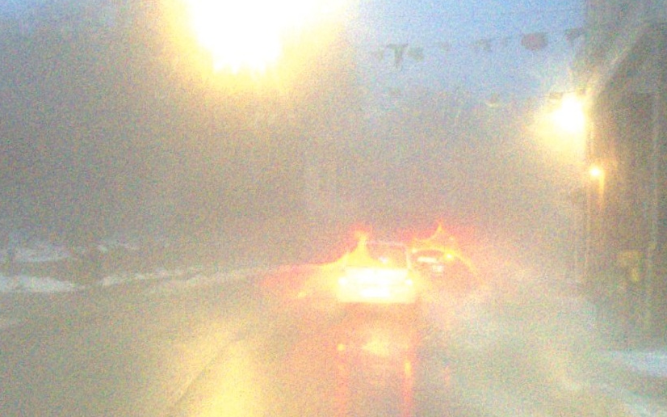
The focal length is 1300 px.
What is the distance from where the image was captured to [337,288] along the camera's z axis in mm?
24363

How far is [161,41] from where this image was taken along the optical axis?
1001 inches

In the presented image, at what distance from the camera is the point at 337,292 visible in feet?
79.9

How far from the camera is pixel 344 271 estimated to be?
80.3 ft
